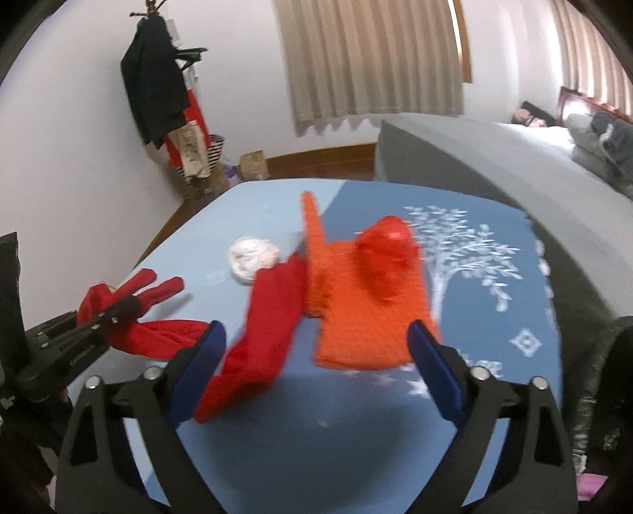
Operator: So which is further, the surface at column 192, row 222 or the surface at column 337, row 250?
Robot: the surface at column 192, row 222
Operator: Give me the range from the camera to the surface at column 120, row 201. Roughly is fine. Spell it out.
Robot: thirty-six inches
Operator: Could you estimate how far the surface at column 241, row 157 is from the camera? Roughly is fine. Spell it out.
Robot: seventy-five inches
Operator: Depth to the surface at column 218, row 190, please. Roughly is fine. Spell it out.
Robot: sixty-four inches
